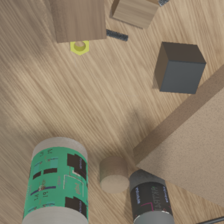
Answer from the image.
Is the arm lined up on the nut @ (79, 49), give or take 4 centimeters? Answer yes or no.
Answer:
No
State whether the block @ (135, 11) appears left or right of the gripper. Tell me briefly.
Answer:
Right for the block @ (135, 11).
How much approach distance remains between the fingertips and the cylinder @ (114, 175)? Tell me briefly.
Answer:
Approx. 19.2 centimeters.
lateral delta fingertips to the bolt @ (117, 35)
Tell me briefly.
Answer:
Estimate: 0.3 centimeters right.
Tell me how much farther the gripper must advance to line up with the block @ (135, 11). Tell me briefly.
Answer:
Roughly 19.4 centimeters ahead of the tips.
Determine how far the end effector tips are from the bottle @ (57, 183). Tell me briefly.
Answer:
Around 23.2 centimeters, I'd say.
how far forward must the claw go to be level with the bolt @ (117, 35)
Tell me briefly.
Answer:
About 20.7 centimeters along the axis.
